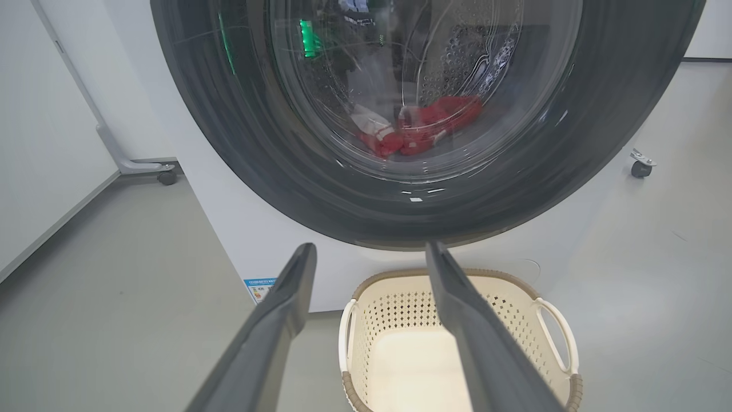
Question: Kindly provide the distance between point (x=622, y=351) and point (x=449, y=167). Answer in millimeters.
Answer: 539 mm

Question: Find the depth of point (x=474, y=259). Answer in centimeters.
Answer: 47.5 cm

